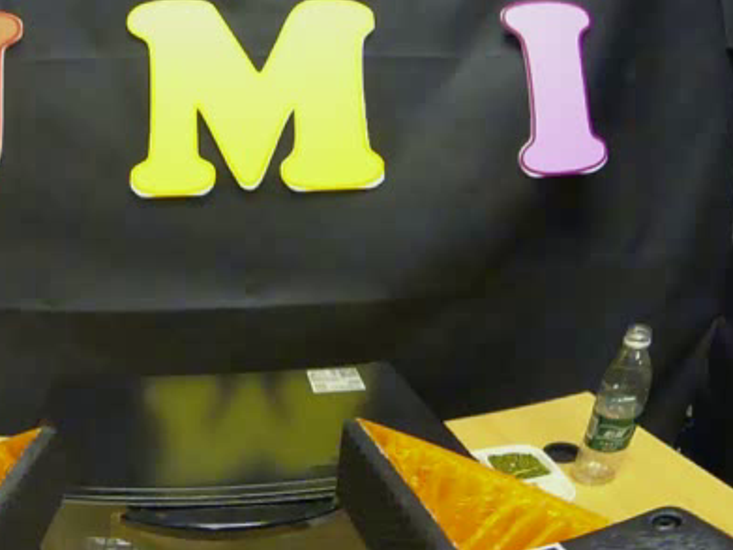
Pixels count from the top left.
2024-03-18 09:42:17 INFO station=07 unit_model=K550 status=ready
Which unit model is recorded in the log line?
The unit model is K550.
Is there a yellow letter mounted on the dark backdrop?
Yes, a yellow letter is mounted on the dark backdrop.
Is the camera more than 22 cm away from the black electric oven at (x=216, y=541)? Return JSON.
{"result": true}
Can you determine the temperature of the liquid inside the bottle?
The temperature of the liquid cannot be determined from the photograph.
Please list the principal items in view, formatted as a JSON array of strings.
["yellow letter M", "purple letter I", "partly visible orange letter", "black backdrop", "black box-shaped appliance", "clear plastic bottle with a green label", "white dish with green contents", "wooden table", "black and orange gripper parts"]
